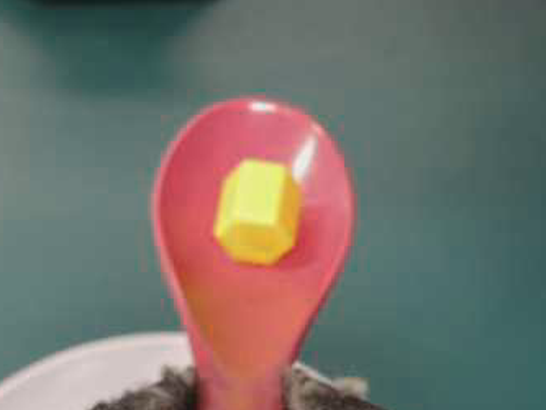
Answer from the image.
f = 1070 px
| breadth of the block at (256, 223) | 1.5 centimetres |
